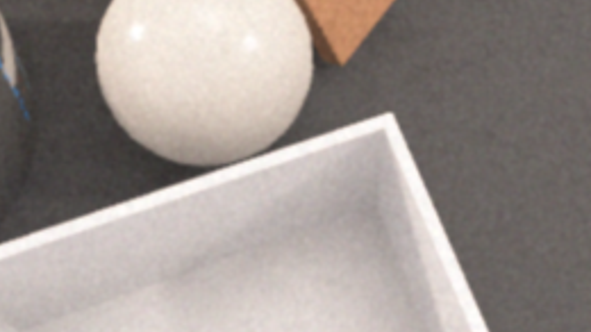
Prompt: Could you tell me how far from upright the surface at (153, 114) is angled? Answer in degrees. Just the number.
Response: 27

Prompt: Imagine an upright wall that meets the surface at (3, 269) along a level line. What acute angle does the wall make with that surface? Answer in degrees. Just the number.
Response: 1

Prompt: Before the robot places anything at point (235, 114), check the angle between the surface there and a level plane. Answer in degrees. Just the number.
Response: 63

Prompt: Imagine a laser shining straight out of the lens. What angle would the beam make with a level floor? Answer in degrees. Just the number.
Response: 68

